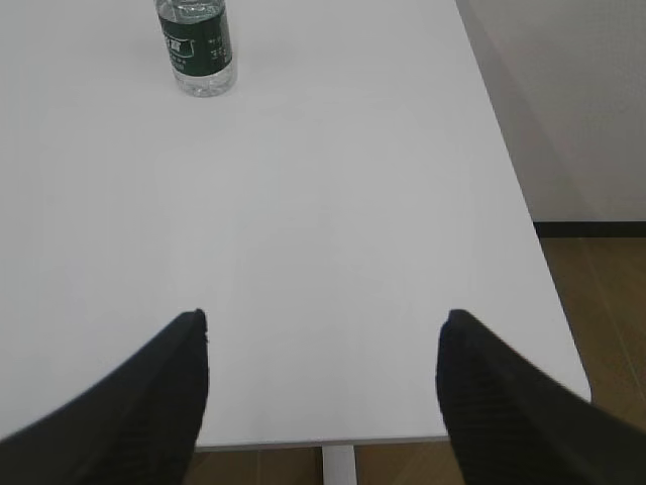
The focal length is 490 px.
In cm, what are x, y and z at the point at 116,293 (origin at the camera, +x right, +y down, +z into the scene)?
(-14.9, 4.9, 35.5)

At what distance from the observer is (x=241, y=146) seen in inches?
17.28

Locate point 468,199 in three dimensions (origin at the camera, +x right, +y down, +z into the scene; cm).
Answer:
(12.1, -2.1, 41.8)

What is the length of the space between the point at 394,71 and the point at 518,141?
1.800 ft

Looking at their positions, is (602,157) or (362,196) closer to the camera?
(362,196)

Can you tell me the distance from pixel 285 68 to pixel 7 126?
0.257m

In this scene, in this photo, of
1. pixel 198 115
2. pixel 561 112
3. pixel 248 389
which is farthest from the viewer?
pixel 561 112

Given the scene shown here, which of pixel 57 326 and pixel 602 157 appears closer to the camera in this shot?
pixel 57 326

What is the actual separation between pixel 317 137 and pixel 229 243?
13.3cm

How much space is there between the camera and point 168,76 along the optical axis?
0.484 metres

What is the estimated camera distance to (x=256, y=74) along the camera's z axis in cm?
49.4

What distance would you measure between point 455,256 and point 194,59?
26.5cm

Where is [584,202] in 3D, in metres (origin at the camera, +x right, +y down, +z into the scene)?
(0.599, -0.050, 1.151)

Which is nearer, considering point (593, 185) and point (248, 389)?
point (248, 389)

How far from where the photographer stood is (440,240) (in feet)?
1.286

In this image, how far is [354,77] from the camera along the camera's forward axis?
0.501 metres

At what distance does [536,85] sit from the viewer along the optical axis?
84.8cm

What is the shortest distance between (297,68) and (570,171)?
76.8 centimetres

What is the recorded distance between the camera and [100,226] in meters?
0.385

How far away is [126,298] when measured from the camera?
1.157ft

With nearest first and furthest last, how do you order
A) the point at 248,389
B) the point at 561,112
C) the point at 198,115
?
the point at 248,389
the point at 198,115
the point at 561,112

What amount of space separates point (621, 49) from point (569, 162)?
0.280 m

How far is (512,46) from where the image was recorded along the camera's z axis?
2.567ft
